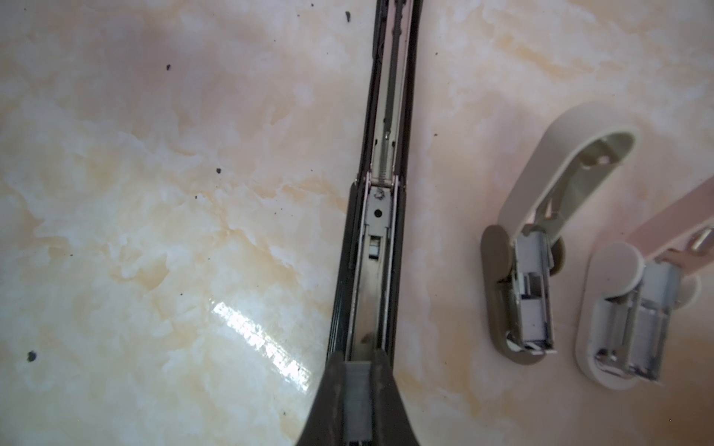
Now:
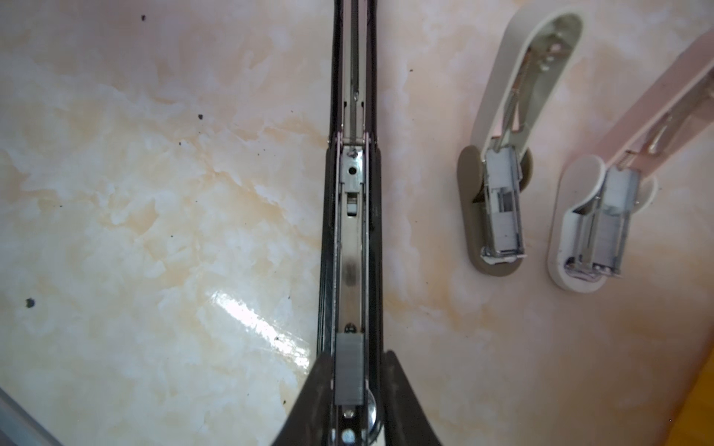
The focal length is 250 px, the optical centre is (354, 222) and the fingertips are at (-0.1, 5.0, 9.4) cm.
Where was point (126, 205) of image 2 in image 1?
[137, 259]
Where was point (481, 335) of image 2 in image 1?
[502, 424]
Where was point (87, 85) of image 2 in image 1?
[107, 132]
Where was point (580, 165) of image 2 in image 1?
[614, 251]
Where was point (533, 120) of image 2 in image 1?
[569, 213]
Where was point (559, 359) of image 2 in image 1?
out of view
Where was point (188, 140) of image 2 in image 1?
[204, 194]
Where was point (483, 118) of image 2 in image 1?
[515, 203]
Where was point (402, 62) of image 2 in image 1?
[427, 126]
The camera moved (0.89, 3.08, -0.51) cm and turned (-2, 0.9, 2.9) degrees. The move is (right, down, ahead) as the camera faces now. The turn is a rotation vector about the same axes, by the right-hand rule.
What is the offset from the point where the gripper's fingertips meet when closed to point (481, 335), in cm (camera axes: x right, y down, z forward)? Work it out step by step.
Same point in image 1: (502, 424)
Lens distortion: small
Without the rotation = (502, 424) rotated by (2, -0.9, -2.9) degrees = (502, 401)
Shift in y = 401 - 335 = 66 px
Pixels from centre = 401 - 222 = 179 px
Depth = (focal length * move down - pixels from centre * move ahead) / shift = (250 * 3.08 - 179 * (-0.51)) / 66 = (770 - (-91.29)) / 66 = 861.29 / 66 = 13.0 cm
Right of the camera: about 6.6 cm
Down from the camera: about 5.5 cm
Offset = (right, down, depth) - fingertips = (6.6, 5.5, 13.0) - (-0.1, 5.0, 9.4) = (6.7, 0.5, 3.6) cm
Is that point where the fingertips would close? no
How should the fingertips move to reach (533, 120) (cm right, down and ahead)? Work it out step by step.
Same point in image 1: (569, 213)
Lens distortion: small, but non-square pixels can throw off triangulation
Estimated depth: about 11.2 cm
Right of the camera: about 8.0 cm
Down from the camera: about -4.3 cm
Offset = (right, down, depth) - fingertips = (8.0, -4.3, 11.2) - (-0.1, 5.0, 9.4) = (8.1, -9.3, 1.8) cm
Is that point where the fingertips would close? no
